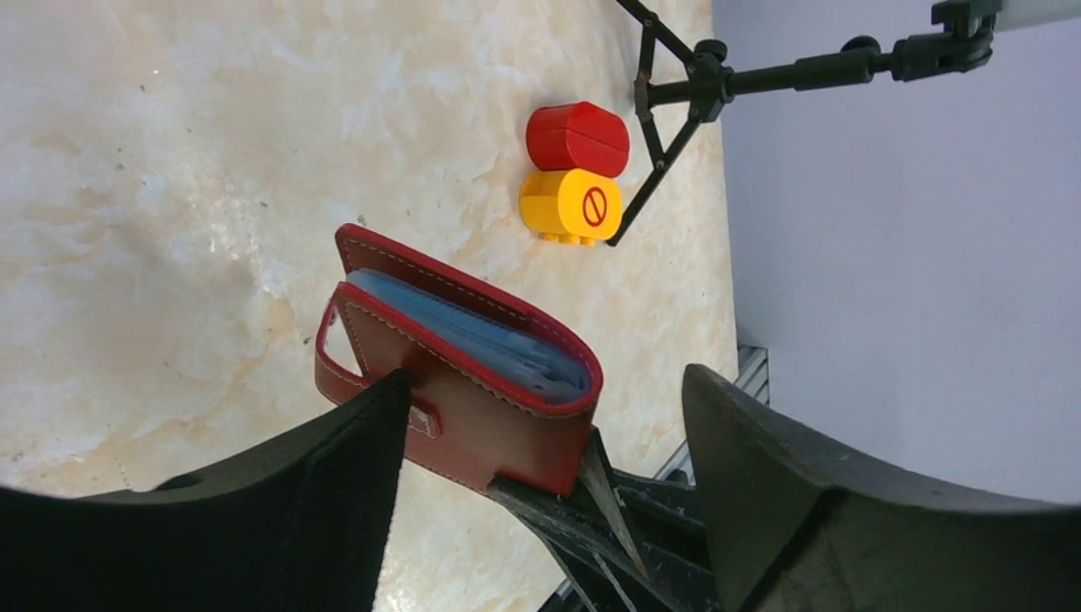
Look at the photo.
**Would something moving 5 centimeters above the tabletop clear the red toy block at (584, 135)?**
yes

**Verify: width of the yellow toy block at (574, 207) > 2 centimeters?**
yes

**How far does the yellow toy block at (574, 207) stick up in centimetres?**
3.2

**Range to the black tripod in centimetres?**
27.1

